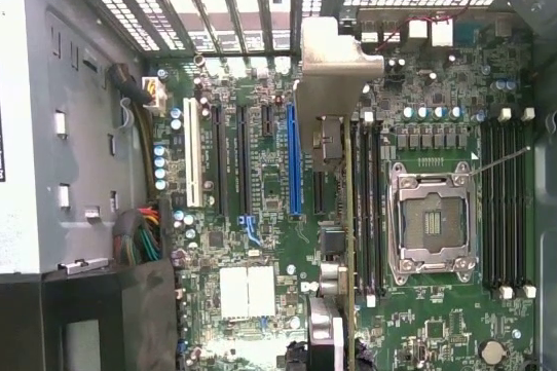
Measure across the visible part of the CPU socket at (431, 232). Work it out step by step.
Actual size ≈ 8.3 cm
Endpoints: (431, 174), (432, 273)
Size in the image = √((432 − 431)² + (273 − 174)²) = 99 px
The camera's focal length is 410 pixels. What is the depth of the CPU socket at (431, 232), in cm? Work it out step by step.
Depth = focal length × actual size / size in the image = 410 × 8.3 / 99 = 34.4 cm
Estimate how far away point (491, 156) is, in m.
0.34
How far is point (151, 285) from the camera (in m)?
0.27
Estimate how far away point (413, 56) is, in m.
0.34
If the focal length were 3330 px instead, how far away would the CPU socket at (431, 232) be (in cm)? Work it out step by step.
Depth = focal length × actual size / size in the image = 3330 × 8.3 / 99 = 279.2 cm
